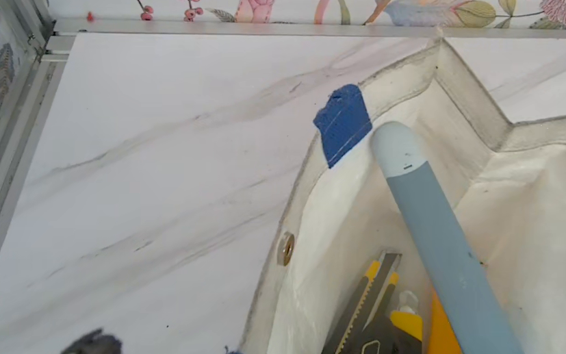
Input: Checking: how far is pixel (546, 236) from pixel (452, 33)?
a. 14 cm b. 41 cm c. 24 cm d. 70 cm
Output: b
Input: Out of pixel (546, 236) and pixel (452, 33), which one is the farther away?
a. pixel (452, 33) b. pixel (546, 236)
Output: a
Input: What's the camera depth reading for pixel (163, 294)?
a. 84 cm b. 45 cm
Output: b
Input: For this image, is the camera closer to pixel (462, 248) or not, when compared with pixel (120, 333)?
a. Yes b. No
Output: a
Input: Between pixel (61, 196) and pixel (340, 204), what's closest to the camera?
a. pixel (61, 196) b. pixel (340, 204)
Output: b
Input: Q: distance between pixel (163, 294) and pixel (120, 333)?
a. 13 cm b. 23 cm c. 7 cm d. 4 cm
Output: d
